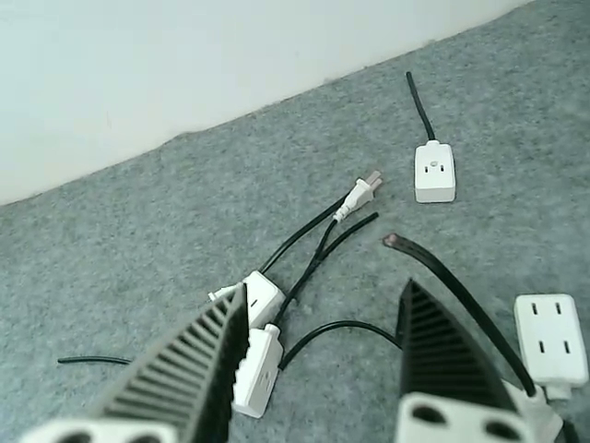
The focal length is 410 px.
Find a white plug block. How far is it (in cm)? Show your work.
Position in the image: (435, 185)
Opposite edges: (415, 171), (454, 171)
Apparent size = 454 − 415 = 39 px
Actual size ≈ 3.0 cm
Depth = focal length × actual size ÷ apparent size = 410 × 3.0 ÷ 39 = 31.5 cm
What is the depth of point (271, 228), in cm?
36.9
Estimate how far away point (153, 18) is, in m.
0.401
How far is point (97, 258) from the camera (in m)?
0.408
